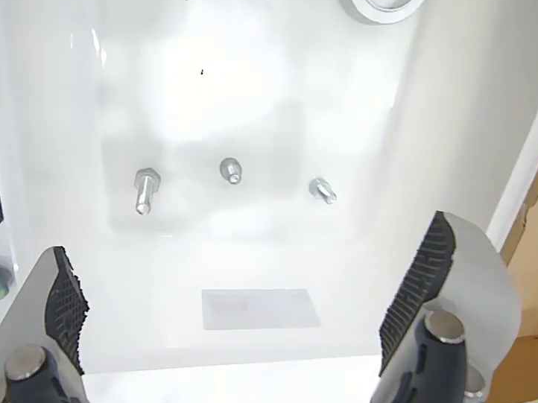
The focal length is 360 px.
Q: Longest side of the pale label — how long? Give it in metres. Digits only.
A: 0.061
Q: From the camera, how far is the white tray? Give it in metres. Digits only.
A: 0.192
